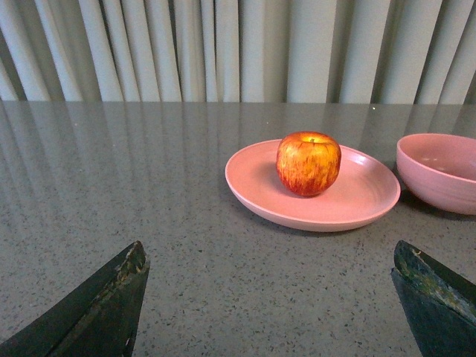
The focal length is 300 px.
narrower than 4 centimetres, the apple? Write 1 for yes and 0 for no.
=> 0
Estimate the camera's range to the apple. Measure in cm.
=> 30.3 centimetres
